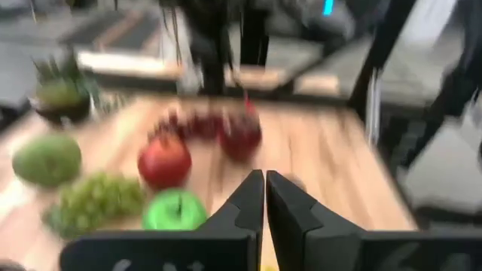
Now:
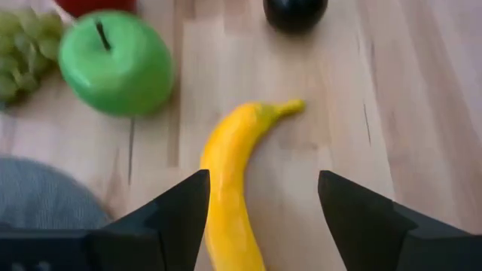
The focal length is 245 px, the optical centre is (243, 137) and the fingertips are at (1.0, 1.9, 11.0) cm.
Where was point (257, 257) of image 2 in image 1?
out of view
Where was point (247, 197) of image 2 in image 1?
out of view
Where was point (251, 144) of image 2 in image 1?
out of view
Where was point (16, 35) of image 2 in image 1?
[112, 190]
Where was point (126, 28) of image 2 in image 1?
[191, 206]
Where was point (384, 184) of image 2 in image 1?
out of view
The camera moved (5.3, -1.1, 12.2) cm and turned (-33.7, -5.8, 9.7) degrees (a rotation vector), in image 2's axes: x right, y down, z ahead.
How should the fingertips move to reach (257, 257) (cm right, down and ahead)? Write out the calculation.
Match in image 1: out of view, so can't triangulate
Estimated depth: about 16.9 cm
Right of the camera = (x - centre x) * depth / focal length = (257 - 243) * 16.9 / 245 = 1.0 cm
Down from the camera = (y - centre y) * depth / focal length = (257 - 137) * 16.9 / 245 = 8.3 cm
From the fingertips = (right, down, depth) - fingertips = (1.0, 8.3, 16.9) - (1.0, 1.9, 11.0) = (0.0, 6.4, 5.9) cm
Is that point where the fingertips would close? no
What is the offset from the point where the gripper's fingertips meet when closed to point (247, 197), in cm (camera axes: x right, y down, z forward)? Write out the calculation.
Match in image 1: out of view, so can't triangulate
Estimated depth: about 19.7 cm
Right of the camera = (x - centre x) * depth / focal length = (247 - 243) * 19.7 / 245 = 0.3 cm
Down from the camera = (y - centre y) * depth / focal length = (197 - 137) * 19.7 / 245 = 4.8 cm
From the fingertips = (right, down, depth) - fingertips = (0.3, 4.8, 19.7) - (1.0, 1.9, 11.0) = (-0.7, 2.9, 8.7) cm
Is that point where the fingertips would close? no
